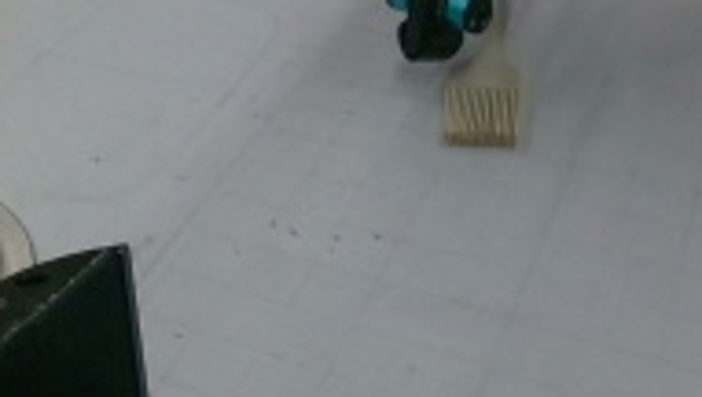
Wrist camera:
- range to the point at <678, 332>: 9.5 inches.
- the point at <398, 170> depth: 12.2 inches.
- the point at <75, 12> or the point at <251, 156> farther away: The point at <75, 12>.
